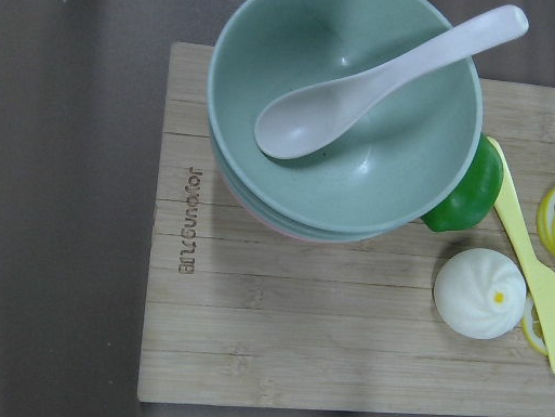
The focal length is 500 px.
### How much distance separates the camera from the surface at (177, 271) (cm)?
roughly 33.4 cm

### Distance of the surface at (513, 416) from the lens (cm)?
roughly 35.1 cm

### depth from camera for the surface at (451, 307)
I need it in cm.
roughly 33.0 cm

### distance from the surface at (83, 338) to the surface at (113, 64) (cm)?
roughly 18.6 cm

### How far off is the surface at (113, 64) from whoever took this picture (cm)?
roughly 34.8 cm

